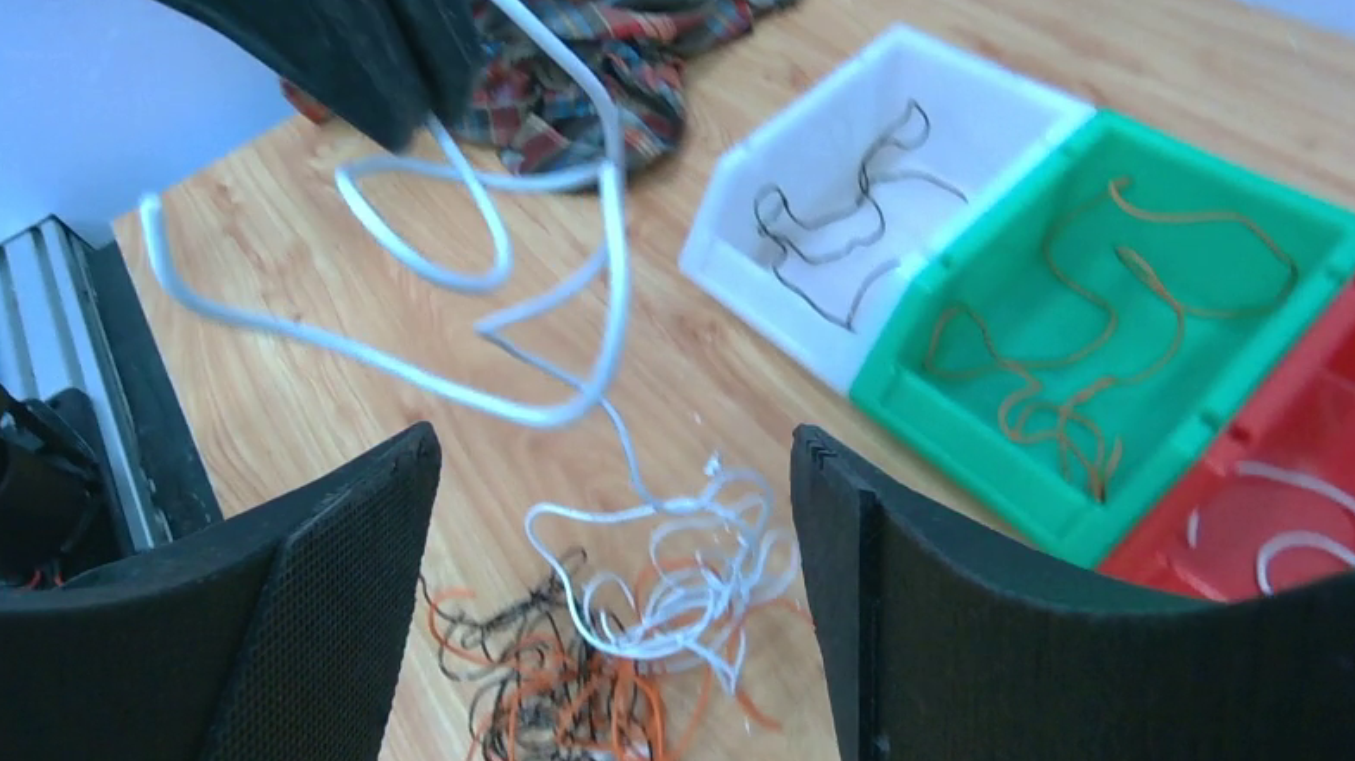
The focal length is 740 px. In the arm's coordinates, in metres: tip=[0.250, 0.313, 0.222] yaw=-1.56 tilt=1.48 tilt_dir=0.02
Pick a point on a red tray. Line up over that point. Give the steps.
Red tray: pixel (1295, 506)
Going straight down, the gripper lands at: (714, 671)
Offset right in the image ≈ 0.252 m
Offset up in the image ≈ 0.054 m
Image right, in the arm's axes = (cos(yaw), sin(yaw)) = (cos(-1.56), sin(-1.56)) = (0.011, -1.000)
Image up, in the arm's axes = (-sin(yaw), cos(yaw)) = (1.000, 0.011)
Move = offset right × image right + offset up × image up = 0.252 × (0.011, -1.000) + 0.054 × (1.000, 0.011) = (0.057, -0.251) m
Goal = tip + move = (0.250, 0.313) + (0.057, -0.251) = (0.307, 0.062) m
Distance to move = √(0.057² + (-0.251)²) = 0.257 m
Lined up before moving (within 0.02 m)? 0.257 ≥ 0.02, so no
